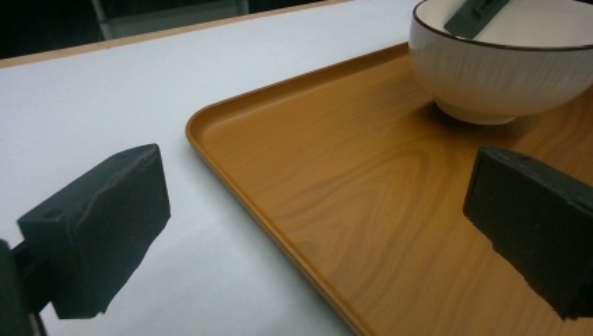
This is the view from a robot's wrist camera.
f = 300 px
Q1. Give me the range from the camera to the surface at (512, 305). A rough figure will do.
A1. Approximately 5 in.

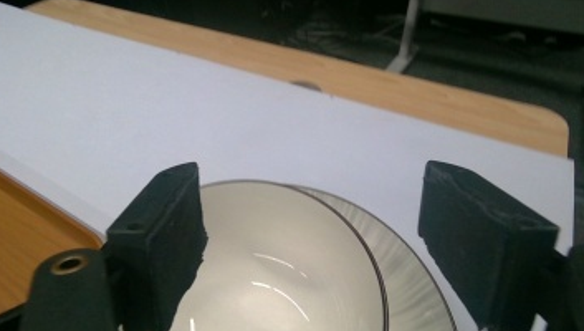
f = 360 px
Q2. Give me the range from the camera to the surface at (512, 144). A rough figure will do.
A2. Approximately 12 in.

